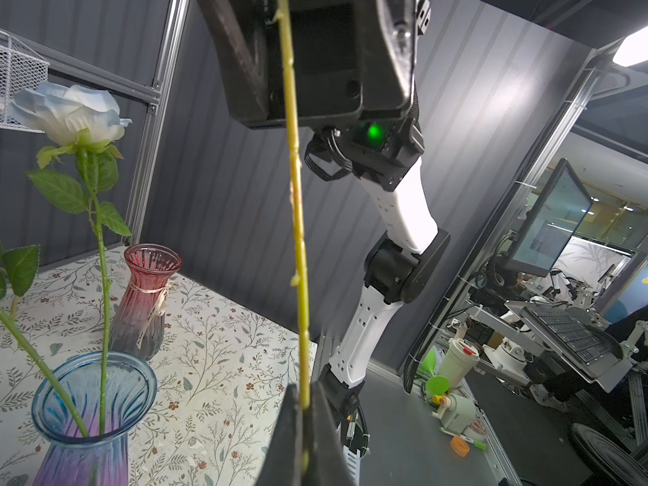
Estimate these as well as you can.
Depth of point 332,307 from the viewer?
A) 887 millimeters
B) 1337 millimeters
A) 887 millimeters

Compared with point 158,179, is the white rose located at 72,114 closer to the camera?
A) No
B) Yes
B) Yes

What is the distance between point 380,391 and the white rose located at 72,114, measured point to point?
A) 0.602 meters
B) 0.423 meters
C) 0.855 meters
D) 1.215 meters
C) 0.855 meters

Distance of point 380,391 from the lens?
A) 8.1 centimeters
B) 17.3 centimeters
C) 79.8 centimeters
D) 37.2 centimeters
C) 79.8 centimeters

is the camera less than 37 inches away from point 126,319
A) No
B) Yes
B) Yes

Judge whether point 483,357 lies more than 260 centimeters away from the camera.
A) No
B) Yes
A) No

